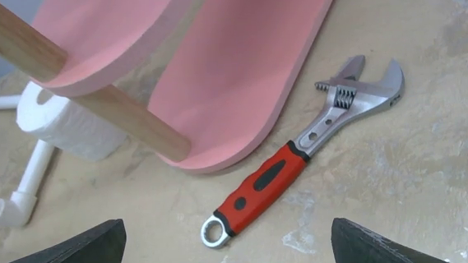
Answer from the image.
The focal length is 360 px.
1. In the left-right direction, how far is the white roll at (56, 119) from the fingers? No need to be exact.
Left 200 millimeters.
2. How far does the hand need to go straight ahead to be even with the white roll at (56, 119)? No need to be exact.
Approximately 241 millimeters.
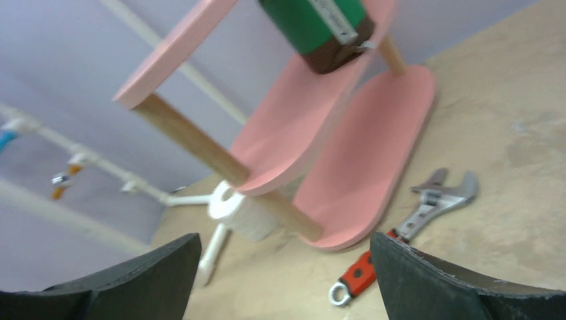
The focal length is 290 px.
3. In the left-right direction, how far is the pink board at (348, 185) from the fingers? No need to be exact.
Right 105 millimeters.
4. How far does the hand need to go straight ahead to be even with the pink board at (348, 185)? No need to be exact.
Approximately 245 millimeters.
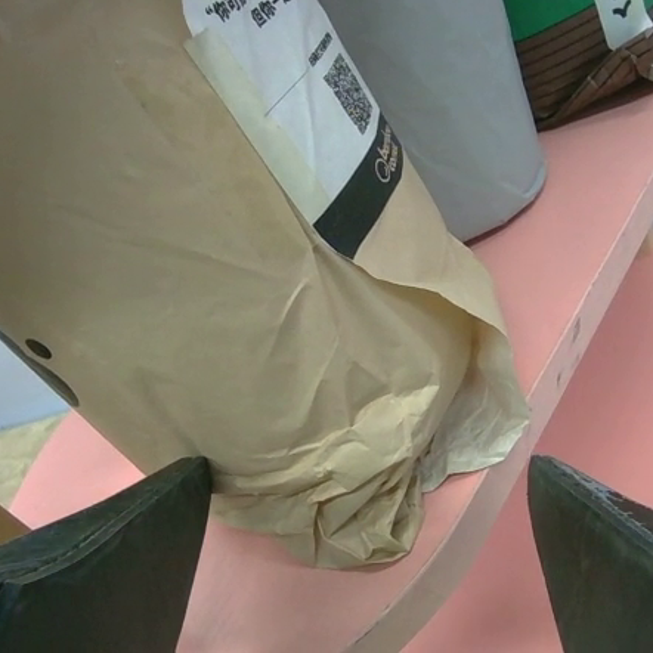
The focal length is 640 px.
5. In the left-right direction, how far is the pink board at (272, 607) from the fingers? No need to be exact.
Left 23 millimeters.
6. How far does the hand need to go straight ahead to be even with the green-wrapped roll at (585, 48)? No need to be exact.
Approximately 162 millimeters.
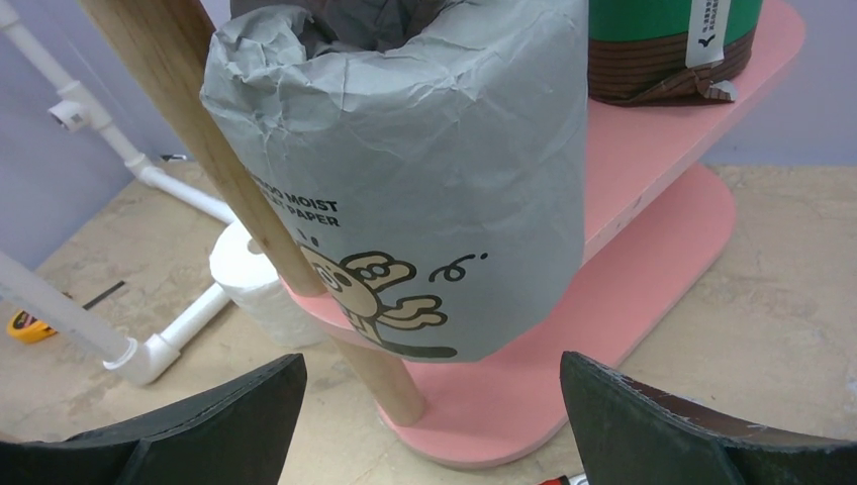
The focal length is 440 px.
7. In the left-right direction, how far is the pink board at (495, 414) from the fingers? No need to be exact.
Right 47 millimeters.
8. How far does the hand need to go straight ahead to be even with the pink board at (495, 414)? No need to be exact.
Approximately 72 millimeters.
